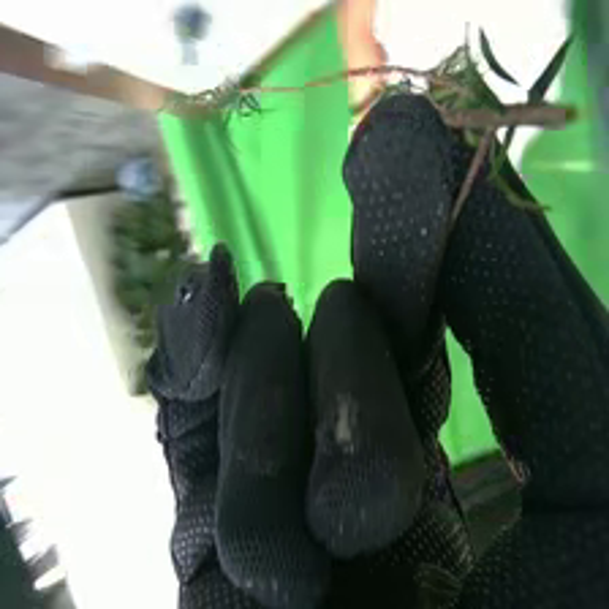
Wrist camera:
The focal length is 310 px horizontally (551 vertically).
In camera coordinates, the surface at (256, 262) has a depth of 1.41 meters.
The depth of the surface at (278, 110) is 1.35 meters.
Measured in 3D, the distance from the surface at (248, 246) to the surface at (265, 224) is 0.10 meters.
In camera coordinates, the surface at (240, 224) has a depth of 1.38 meters.
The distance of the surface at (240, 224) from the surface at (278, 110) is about 0.33 meters.
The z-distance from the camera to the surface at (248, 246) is 1.39 meters.
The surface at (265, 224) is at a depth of 1.42 meters.
